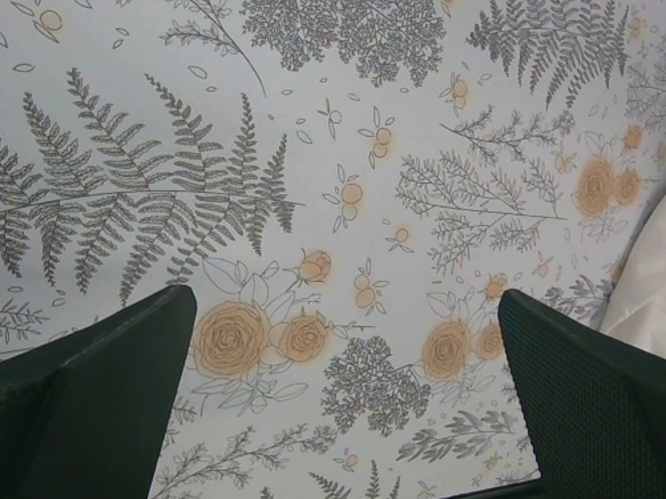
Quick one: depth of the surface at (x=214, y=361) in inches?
10.3 inches
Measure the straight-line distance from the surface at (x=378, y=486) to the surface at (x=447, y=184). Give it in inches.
7.7 inches
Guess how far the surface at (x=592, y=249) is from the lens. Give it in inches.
15.6 inches
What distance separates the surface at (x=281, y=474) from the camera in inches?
11.6 inches
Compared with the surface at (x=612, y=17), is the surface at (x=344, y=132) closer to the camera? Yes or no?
yes
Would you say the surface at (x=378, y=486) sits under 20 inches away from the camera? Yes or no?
yes
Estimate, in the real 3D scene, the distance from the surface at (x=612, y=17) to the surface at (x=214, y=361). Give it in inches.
13.9 inches
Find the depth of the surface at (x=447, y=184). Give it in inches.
12.3 inches
